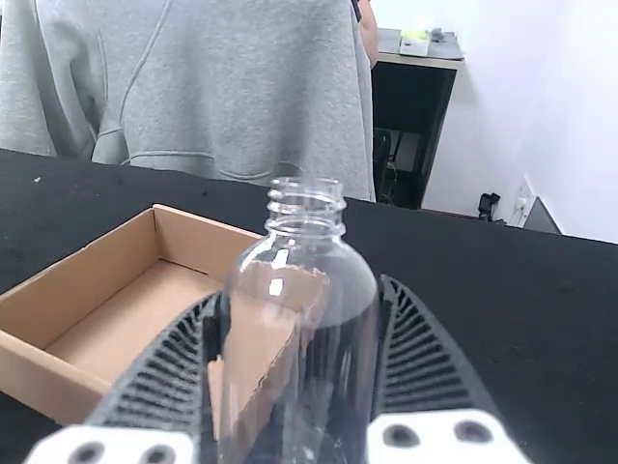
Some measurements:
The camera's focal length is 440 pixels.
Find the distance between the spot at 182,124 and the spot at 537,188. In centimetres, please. 80.9 centimetres.
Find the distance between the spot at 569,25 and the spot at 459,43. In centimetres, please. 22.3 centimetres.
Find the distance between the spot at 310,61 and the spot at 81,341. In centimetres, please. 32.8 centimetres.
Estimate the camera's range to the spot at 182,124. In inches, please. 19.4 inches.
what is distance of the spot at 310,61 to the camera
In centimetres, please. 44.8 centimetres.
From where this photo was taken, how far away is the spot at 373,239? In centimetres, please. 41.5 centimetres.
